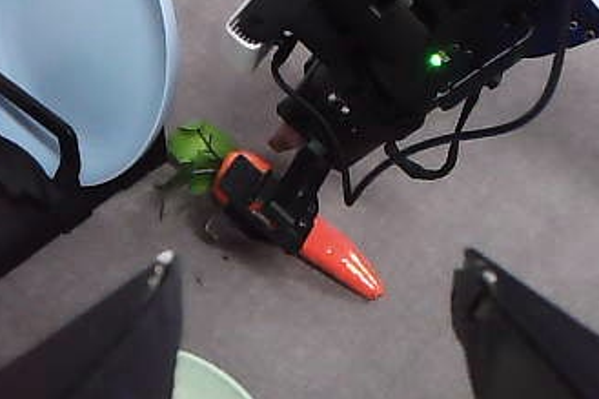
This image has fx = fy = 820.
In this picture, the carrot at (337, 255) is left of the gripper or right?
I'm going with right.

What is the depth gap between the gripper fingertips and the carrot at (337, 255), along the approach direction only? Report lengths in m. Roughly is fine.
Roughly 0.37 meters ahead of the tips.

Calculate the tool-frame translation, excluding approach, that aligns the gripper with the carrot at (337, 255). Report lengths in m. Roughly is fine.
The gripper should go 0.01 meters right and 0.21 meters down.

